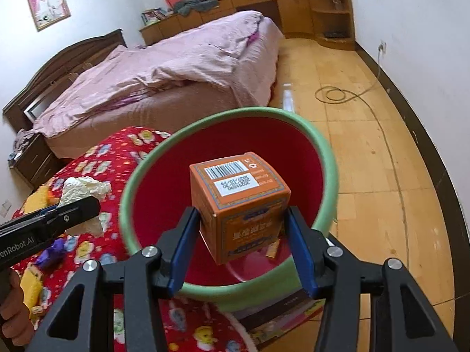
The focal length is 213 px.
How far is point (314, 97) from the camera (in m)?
1.352
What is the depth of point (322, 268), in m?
0.069
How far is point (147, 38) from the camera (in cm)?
298.4
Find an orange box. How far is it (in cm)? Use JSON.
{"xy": [240, 204], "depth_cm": 9.7}
